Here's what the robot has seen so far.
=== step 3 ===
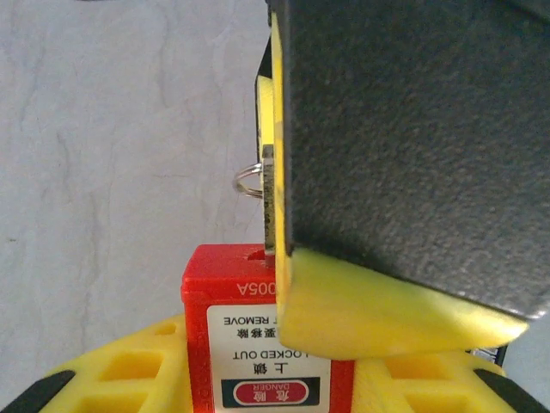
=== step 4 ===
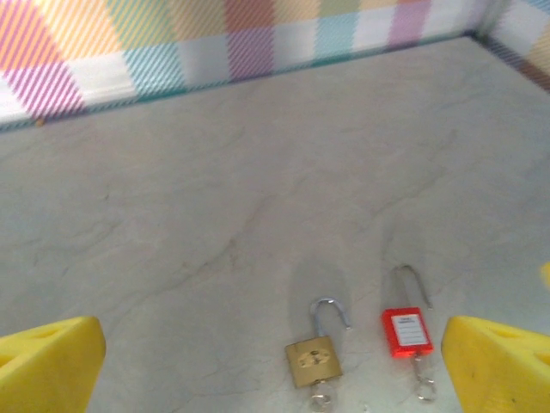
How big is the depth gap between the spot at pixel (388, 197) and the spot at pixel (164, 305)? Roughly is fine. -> 10 centimeters
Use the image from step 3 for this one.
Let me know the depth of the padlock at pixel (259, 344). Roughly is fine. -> 7 centimeters
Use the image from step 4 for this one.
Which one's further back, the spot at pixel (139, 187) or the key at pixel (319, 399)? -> the spot at pixel (139, 187)
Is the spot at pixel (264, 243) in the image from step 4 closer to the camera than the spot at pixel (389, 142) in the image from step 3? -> no
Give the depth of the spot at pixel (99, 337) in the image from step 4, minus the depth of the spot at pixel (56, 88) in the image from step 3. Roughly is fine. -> -31 centimeters
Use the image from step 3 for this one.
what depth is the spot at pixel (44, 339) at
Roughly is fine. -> 29 centimeters
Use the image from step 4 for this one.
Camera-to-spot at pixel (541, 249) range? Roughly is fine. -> 43 centimeters
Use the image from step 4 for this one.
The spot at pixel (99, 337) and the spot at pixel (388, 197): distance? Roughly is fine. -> 44 centimeters
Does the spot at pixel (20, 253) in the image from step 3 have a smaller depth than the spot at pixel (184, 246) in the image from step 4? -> yes
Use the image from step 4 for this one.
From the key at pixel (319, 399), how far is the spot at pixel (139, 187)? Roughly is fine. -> 35 centimeters
